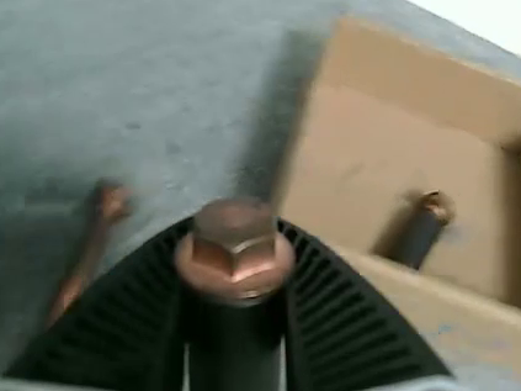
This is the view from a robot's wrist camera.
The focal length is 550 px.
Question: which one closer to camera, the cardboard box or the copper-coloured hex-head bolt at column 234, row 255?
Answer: the copper-coloured hex-head bolt

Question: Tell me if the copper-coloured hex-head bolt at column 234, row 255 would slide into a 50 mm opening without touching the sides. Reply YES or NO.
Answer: YES

